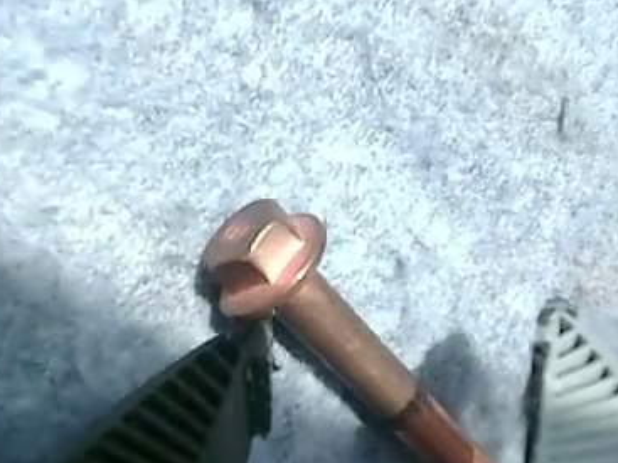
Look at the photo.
How far from the camera would you say the copper-coloured bolt seen at (334, 335) is? I need it in cm. Return JSON.
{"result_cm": 11.8}
Could you figure out which of the spot at pixel (251, 416) and the spot at pixel (526, 243) is farther away? Return JSON.
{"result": "spot at pixel (526, 243)"}
how far apart the spot at pixel (302, 21) and the nubby grey carpet seen at (14, 24)
I need it in cm. Return JSON.
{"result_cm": 4.5}
